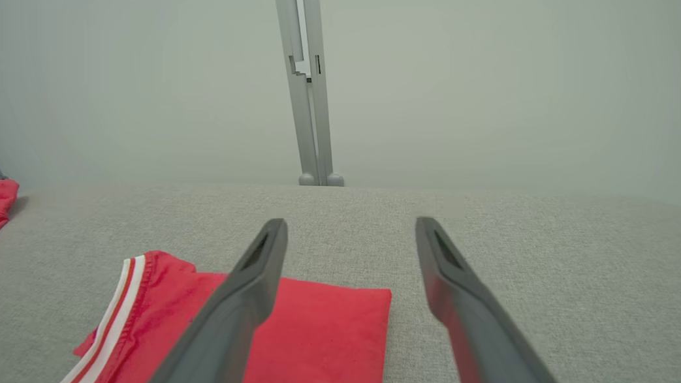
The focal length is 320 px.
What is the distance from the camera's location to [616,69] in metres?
0.577

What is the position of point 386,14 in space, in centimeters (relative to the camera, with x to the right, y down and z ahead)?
(8.5, -32.5, 59.6)

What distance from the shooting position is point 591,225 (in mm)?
348

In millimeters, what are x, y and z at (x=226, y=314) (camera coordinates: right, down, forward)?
(-26, 28, 72)

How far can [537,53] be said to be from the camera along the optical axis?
1.922 ft

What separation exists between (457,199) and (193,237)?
31.9cm

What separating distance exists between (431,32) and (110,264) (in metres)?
0.613

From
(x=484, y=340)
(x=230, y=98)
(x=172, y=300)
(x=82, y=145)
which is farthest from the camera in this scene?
(x=82, y=145)

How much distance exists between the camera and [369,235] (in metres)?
0.342

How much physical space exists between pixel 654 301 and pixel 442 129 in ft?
1.588

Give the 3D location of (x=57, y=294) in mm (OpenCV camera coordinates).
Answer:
(-268, 98, 292)

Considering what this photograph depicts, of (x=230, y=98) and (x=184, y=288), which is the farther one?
(x=230, y=98)

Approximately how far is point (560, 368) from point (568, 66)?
58.0cm

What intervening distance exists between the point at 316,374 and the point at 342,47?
59.4 centimetres

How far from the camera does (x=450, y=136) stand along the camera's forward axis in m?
0.685

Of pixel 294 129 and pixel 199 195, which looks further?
pixel 294 129

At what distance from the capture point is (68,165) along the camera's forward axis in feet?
2.961

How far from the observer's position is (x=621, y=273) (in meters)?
0.283

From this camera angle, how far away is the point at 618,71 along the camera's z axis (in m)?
0.577

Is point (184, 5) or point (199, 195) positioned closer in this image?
point (199, 195)

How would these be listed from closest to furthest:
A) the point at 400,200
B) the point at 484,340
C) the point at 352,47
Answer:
the point at 484,340
the point at 400,200
the point at 352,47

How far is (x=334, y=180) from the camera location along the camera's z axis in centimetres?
78.5

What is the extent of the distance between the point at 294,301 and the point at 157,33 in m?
0.706
